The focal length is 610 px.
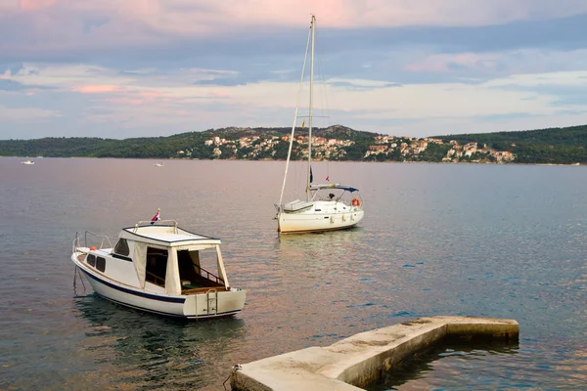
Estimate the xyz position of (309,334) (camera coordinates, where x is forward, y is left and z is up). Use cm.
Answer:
(2258, -59, -512)

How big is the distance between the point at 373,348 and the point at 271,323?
662 cm

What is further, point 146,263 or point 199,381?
point 146,263

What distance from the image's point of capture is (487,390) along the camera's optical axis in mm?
17328

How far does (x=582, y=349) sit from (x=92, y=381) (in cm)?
1596

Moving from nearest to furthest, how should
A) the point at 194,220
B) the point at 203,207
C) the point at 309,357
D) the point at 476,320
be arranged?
the point at 309,357 < the point at 476,320 < the point at 194,220 < the point at 203,207

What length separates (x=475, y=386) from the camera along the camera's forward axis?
1764cm

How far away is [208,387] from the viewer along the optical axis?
1717 cm

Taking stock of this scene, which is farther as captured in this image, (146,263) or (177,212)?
(177,212)

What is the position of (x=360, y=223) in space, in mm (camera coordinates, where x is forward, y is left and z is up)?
(61031, -6658, -2770)

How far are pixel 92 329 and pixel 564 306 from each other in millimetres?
19704

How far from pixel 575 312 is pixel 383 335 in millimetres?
10822

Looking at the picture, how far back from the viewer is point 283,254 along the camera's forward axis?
133ft

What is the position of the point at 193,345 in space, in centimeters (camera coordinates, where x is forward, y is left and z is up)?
(2083, 340, -509)

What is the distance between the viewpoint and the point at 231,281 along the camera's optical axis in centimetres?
3127

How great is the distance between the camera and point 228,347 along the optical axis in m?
20.8

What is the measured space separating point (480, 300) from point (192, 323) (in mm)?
13299

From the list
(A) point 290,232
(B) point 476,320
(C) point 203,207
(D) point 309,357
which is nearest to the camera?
(D) point 309,357

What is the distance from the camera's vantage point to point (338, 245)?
45469 millimetres

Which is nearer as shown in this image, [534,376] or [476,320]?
[534,376]

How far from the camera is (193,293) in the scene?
2364cm

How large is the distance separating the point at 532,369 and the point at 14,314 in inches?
754

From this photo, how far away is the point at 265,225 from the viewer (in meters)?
57.1
